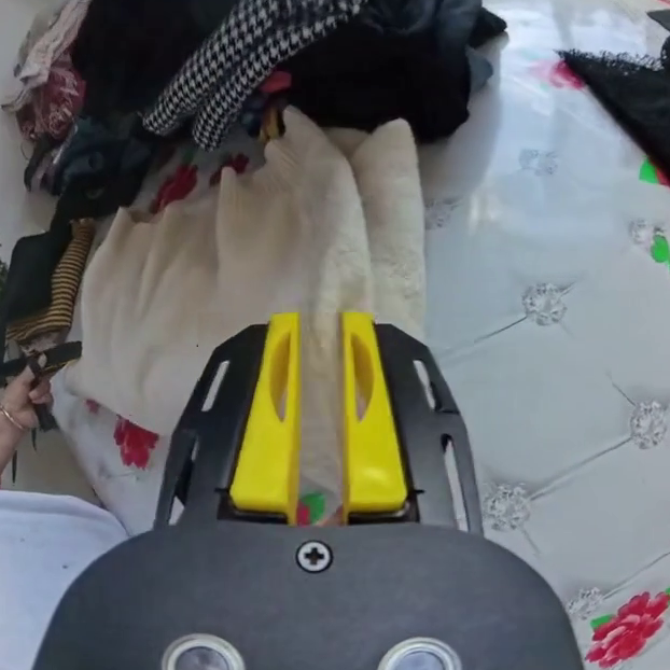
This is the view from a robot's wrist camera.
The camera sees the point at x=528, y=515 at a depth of 8 inches.
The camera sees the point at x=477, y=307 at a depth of 11 inches.
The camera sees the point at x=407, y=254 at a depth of 10 inches.
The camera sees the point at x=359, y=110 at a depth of 13 inches.
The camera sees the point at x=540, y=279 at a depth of 10 inches.
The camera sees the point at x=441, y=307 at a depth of 12 inches.
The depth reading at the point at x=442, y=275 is 12 inches.
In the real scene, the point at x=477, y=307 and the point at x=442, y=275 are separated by 2 inches, point to point.
